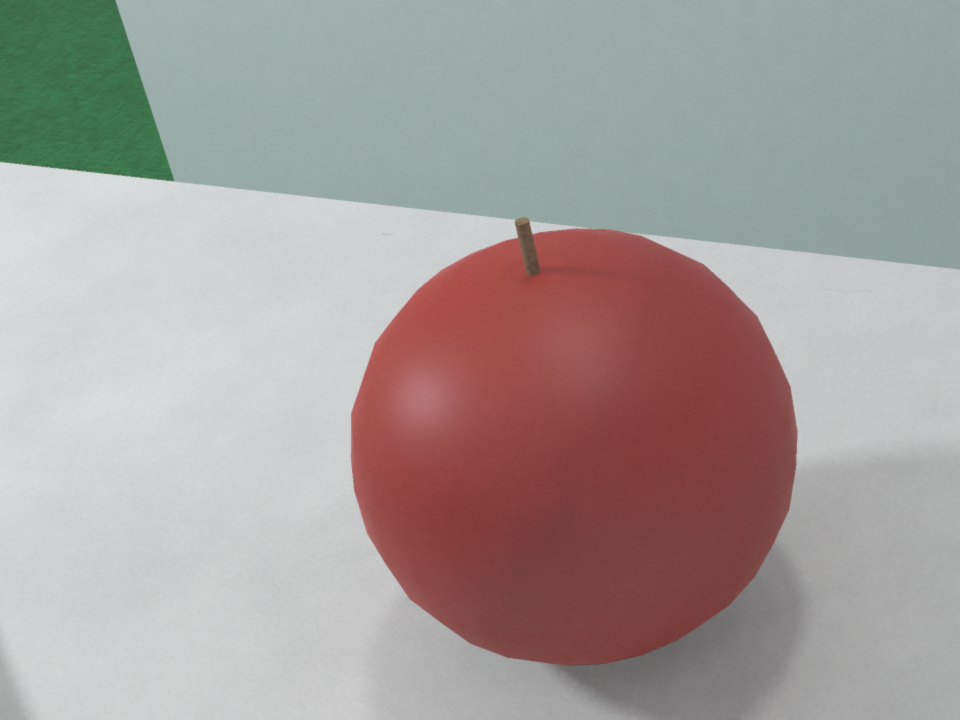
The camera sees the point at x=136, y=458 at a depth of 0.47 m.
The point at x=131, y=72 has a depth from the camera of 2.27 m.
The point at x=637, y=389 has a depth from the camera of 0.34 m.
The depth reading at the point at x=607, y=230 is 0.38 m.
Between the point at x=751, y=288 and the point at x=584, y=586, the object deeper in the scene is the point at x=751, y=288.
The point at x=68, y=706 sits 0.41 m from the camera.
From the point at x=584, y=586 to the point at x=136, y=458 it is 0.16 m.
